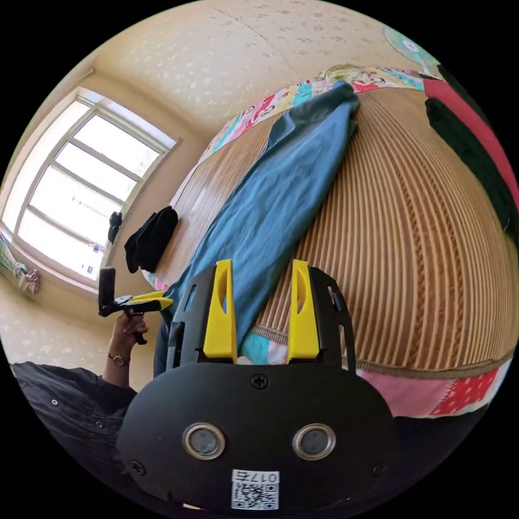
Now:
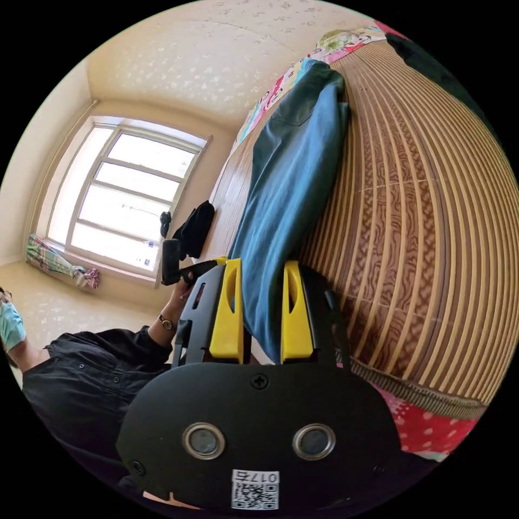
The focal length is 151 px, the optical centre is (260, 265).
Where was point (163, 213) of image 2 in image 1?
[114, 214]
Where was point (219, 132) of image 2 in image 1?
[190, 137]
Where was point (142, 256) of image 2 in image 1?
[85, 262]
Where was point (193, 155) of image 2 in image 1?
[157, 155]
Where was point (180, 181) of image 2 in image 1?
[138, 180]
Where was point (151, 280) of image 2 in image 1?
[93, 292]
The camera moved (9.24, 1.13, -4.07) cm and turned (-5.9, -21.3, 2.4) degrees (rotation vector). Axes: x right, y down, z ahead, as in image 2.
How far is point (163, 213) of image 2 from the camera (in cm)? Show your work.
Match in image 1: (114, 214)
Lens distortion: too large to triangulate
Depth by eye ≈ 119.1 cm
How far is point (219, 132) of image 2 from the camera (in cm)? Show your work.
Match in image 1: (190, 137)
Lens distortion: too large to triangulate
Depth by eye ≈ 121.3 cm
